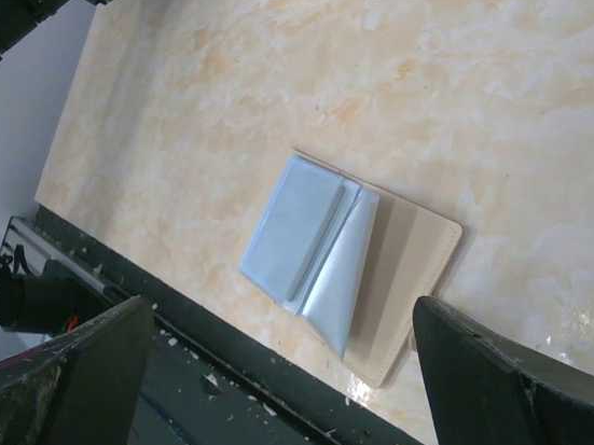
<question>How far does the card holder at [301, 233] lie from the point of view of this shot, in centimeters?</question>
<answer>32</answer>
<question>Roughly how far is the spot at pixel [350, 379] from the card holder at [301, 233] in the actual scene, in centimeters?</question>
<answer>10</answer>
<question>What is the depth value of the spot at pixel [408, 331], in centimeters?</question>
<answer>26</answer>
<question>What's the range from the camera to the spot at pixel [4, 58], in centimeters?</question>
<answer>69</answer>
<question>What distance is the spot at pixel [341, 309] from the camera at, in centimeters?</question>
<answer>27</answer>
